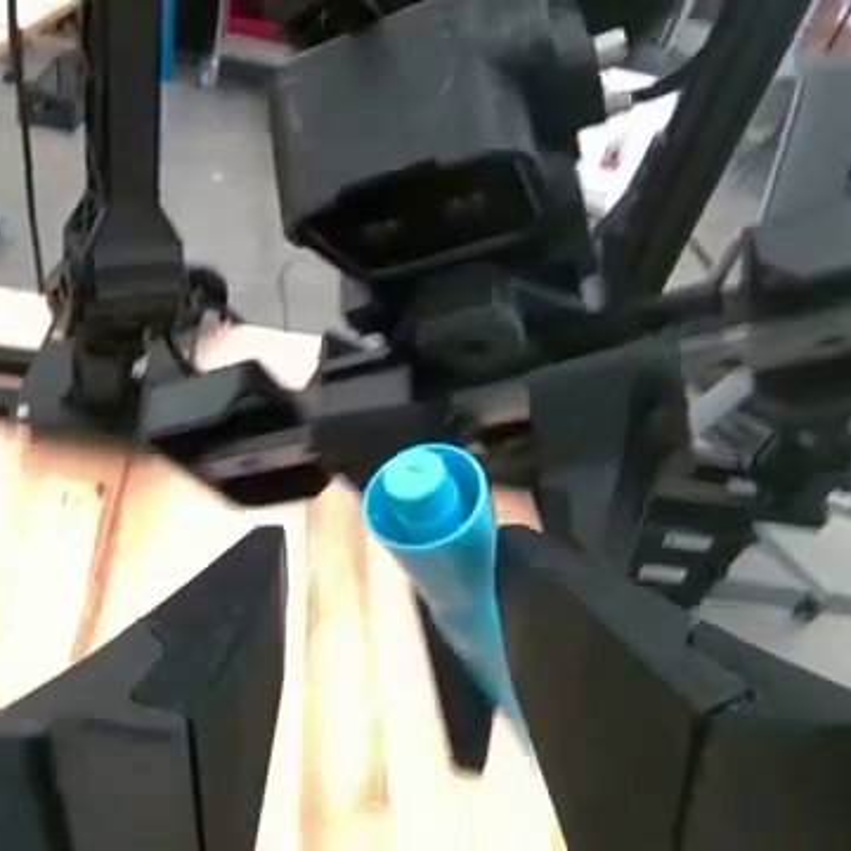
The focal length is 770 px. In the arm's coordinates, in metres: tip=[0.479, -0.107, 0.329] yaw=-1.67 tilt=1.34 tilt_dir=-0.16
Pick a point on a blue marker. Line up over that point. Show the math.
Blue marker: at (429, 509)
Going straight down, the gripper lands at: (398, 566)
Gap right in the picture ≈ 0.002 m
Gap up in the picture ≈ 0.002 m
Picture right, in the arm's axes = (cos(yaw), sin(yaw)) = (cos(-1.67), sin(-1.67)) = (-0.099, -0.995)
Picture up, in the arm's axes = (-sin(yaw), cos(yaw)) = (0.995, -0.099)
Move = gap right · picture right + gap up · picture up = 0.002 · (-0.099, -0.995) + 0.002 · (0.995, -0.099) = (0.002, -0.002) m
Target = tip + move = (0.479, -0.107) + (0.002, -0.002) = (0.481, -0.109) m
Length of the move = √(0.002² + (-0.002)²) = 0.003 m
Already lined up (within 0.02 m)? 0.003 < 0.02, so yes
